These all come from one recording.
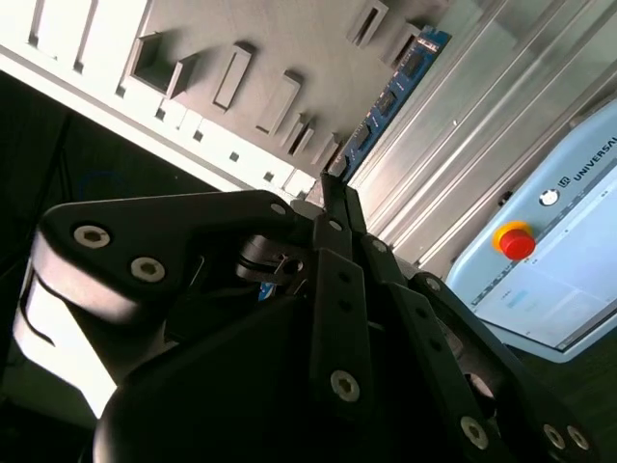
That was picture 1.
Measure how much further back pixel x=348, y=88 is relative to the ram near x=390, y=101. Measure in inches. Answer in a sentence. Pixel x=348, y=88 sits deeper in the scene than the ram near x=390, y=101, by 7.0 inches.
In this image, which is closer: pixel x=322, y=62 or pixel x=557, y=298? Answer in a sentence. Of pixel x=557, y=298 and pixel x=322, y=62, the one nearer the lens is pixel x=322, y=62.
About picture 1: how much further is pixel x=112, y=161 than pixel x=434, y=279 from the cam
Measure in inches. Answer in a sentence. Along the optical axis, pixel x=112, y=161 is offset behind pixel x=434, y=279 by 42.6 inches.
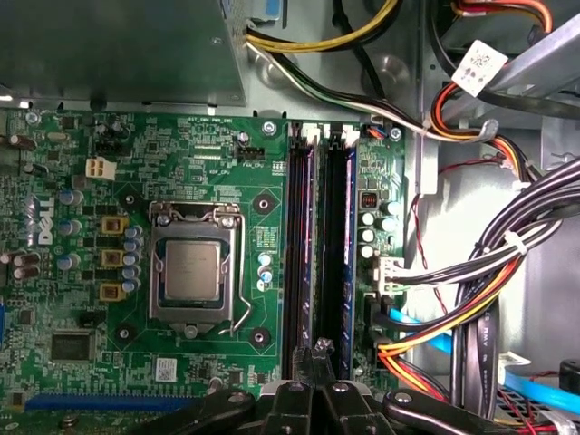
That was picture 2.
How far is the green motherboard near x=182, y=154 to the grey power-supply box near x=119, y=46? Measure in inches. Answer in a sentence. The vector from the green motherboard near x=182, y=154 to the grey power-supply box near x=119, y=46 has a length of 2.6 inches.
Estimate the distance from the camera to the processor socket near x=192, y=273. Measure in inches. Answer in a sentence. Along the camera's viewing axis, the processor socket near x=192, y=273 is 7.7 inches out.
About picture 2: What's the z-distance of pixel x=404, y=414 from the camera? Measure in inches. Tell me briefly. Measured from the camera, pixel x=404, y=414 is 3.7 inches away.
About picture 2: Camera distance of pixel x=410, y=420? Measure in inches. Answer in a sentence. Seen from the camera, pixel x=410, y=420 lies at a depth of 3.6 inches.
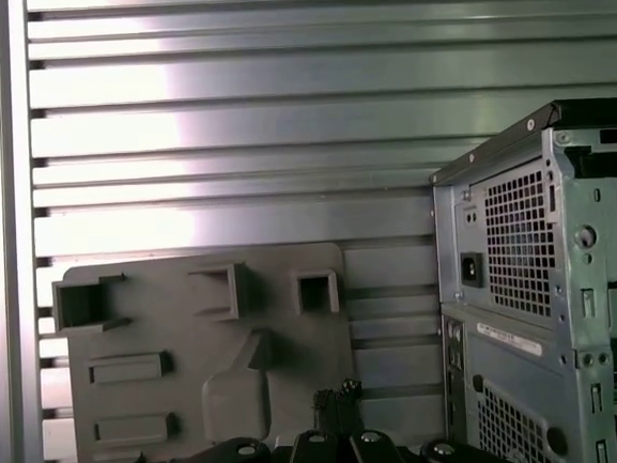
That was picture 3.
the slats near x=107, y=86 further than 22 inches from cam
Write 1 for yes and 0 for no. 0
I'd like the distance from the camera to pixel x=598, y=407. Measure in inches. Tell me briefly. The range from the camera to pixel x=598, y=407 is 6.5 inches.
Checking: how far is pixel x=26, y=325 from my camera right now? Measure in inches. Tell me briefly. Pixel x=26, y=325 lies at roughly 12.9 inches from the camera.
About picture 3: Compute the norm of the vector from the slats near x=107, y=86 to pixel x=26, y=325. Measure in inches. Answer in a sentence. The real-world distance between the slats near x=107, y=86 and pixel x=26, y=325 is approximately 7.9 inches.
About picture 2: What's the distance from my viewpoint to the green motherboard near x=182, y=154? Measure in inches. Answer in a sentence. From the lens, the green motherboard near x=182, y=154 is about 8.0 inches away.
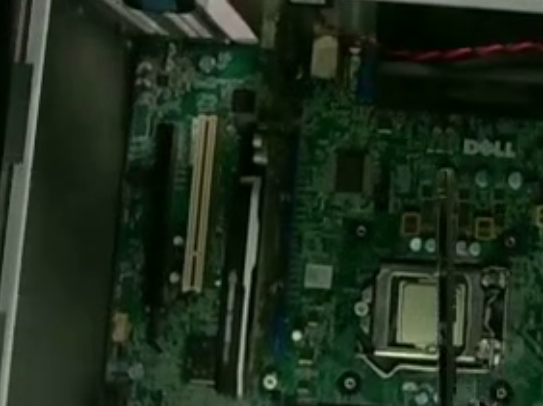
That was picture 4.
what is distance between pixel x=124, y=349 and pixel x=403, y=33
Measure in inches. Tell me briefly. From pixel x=124, y=349 to pixel x=403, y=33 it is 9.0 inches.
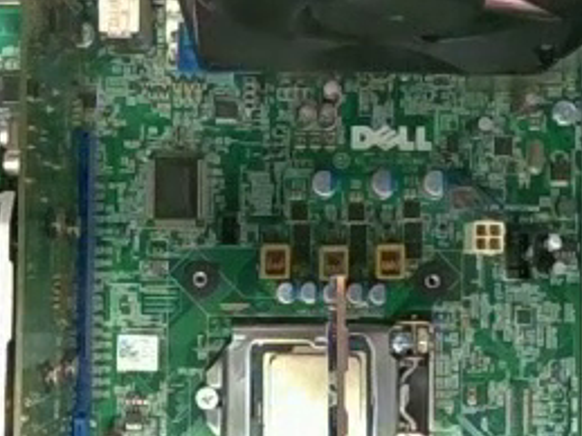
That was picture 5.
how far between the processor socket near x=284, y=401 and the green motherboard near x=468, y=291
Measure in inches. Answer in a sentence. Taking depth into account, the processor socket near x=284, y=401 and the green motherboard near x=468, y=291 are 2.7 inches apart.
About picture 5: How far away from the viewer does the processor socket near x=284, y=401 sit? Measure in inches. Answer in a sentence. Looking through the camera, the processor socket near x=284, y=401 is about 11.0 inches away.
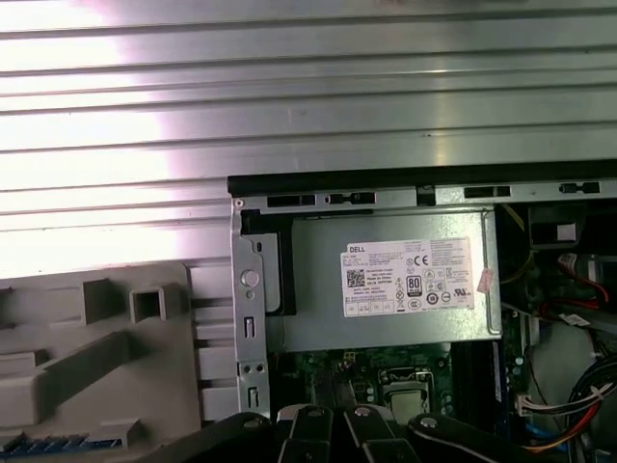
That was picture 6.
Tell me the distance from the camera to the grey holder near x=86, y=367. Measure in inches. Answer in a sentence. In this image, the depth of the grey holder near x=86, y=367 is roughly 11.6 inches.
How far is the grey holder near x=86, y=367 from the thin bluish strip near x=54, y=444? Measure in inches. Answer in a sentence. Measured in 3D, the distance from the grey holder near x=86, y=367 to the thin bluish strip near x=54, y=444 is 4.7 inches.
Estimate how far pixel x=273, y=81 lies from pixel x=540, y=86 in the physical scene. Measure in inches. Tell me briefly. Going straight from pixel x=540, y=86 to pixel x=273, y=81 covers 10.8 inches.
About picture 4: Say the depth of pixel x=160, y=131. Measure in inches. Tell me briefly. Pixel x=160, y=131 lies at roughly 15.2 inches from the camera.
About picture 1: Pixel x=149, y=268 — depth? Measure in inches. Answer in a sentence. Relative to the camera, pixel x=149, y=268 sits at a depth of 2.9 inches.
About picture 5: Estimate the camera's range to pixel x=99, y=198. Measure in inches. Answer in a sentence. From where the picture was taken, pixel x=99, y=198 is about 11.3 inches away.
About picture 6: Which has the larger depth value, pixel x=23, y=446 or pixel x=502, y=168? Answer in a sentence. Comparing pixel x=502, y=168 and pixel x=23, y=446, the more distant object is pixel x=23, y=446.
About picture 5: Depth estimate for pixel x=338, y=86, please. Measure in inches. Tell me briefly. Measured from the camera, pixel x=338, y=86 is 11.5 inches away.
